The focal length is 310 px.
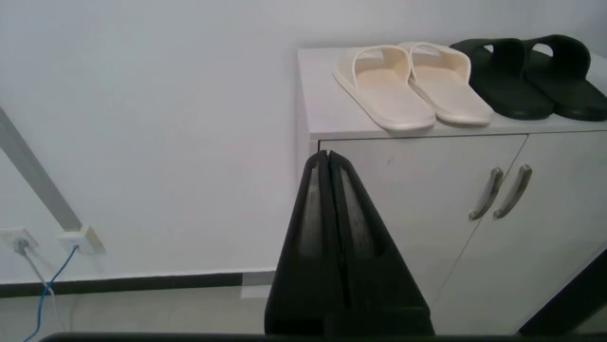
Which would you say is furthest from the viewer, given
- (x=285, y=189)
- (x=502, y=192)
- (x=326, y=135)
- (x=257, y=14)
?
(x=285, y=189)

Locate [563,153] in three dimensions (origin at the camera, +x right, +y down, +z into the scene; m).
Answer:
(0.308, -0.027, 0.359)

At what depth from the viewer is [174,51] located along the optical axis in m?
0.496

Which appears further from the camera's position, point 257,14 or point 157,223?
point 157,223

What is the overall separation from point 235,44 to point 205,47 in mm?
49

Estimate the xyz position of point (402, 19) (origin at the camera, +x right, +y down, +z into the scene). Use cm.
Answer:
(16.5, -25.6, 50.4)

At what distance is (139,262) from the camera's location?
0.824 m

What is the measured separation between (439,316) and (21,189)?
902mm

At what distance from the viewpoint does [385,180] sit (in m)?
0.354

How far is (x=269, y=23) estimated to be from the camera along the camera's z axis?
0.486 meters

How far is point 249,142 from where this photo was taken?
611mm

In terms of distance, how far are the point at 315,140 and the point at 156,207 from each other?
1.742ft

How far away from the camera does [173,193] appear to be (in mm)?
677

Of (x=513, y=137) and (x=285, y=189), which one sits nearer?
(x=513, y=137)

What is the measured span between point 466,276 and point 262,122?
45.1cm

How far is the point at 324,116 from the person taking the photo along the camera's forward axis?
327mm

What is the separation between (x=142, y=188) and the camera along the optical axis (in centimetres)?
66.3

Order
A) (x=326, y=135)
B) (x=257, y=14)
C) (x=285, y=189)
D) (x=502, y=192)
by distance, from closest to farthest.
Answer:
1. (x=326, y=135)
2. (x=502, y=192)
3. (x=257, y=14)
4. (x=285, y=189)

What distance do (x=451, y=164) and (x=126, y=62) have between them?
0.507 meters

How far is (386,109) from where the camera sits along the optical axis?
31.7 centimetres

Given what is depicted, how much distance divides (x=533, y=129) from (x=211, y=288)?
856mm

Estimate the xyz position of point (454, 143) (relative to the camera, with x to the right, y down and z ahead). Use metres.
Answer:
(0.164, -0.034, 0.331)

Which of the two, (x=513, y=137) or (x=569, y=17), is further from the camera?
(x=569, y=17)
